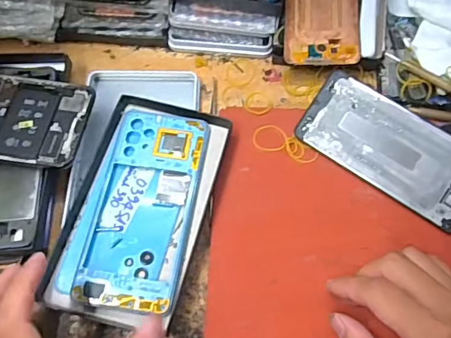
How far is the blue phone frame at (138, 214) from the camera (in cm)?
36.5
